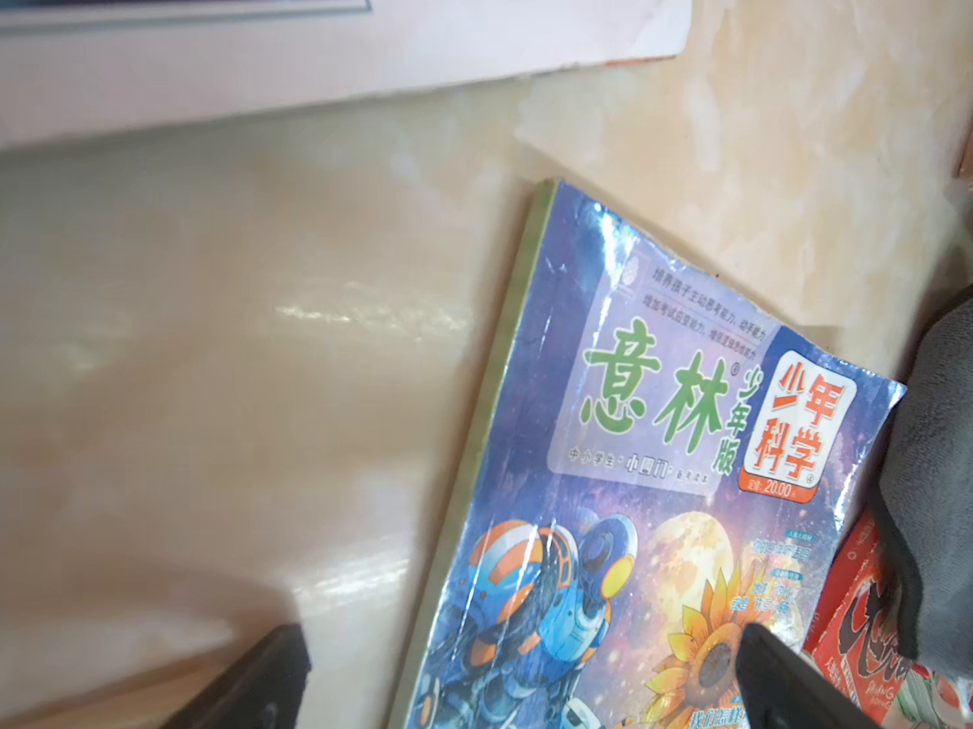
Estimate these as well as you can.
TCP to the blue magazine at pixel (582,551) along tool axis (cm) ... 3.5
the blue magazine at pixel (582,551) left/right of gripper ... right
